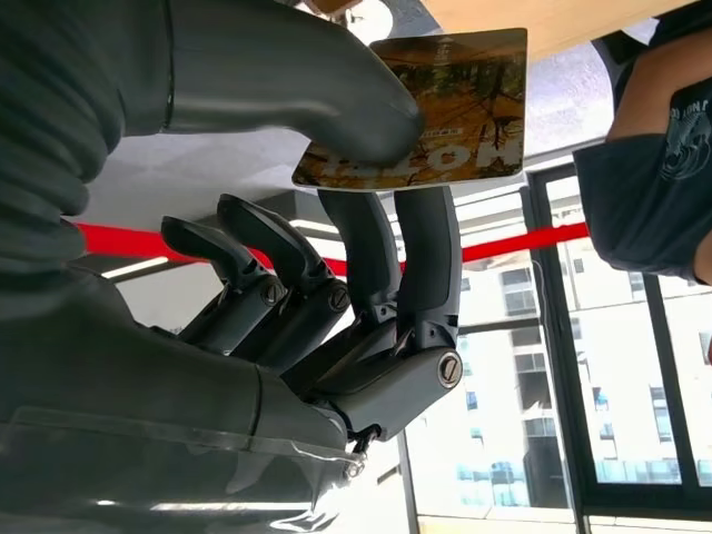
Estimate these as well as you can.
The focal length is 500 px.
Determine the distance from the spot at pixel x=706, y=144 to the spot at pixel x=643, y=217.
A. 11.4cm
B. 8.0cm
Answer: A.
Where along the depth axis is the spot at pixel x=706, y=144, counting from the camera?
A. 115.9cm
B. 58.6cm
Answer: B.
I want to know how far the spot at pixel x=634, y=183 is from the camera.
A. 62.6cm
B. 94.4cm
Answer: A.
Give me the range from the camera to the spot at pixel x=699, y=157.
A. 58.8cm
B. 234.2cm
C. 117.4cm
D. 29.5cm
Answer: A.
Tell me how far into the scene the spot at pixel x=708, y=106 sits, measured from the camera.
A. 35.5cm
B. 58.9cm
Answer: B.
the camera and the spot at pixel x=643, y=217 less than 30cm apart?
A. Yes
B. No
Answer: B.
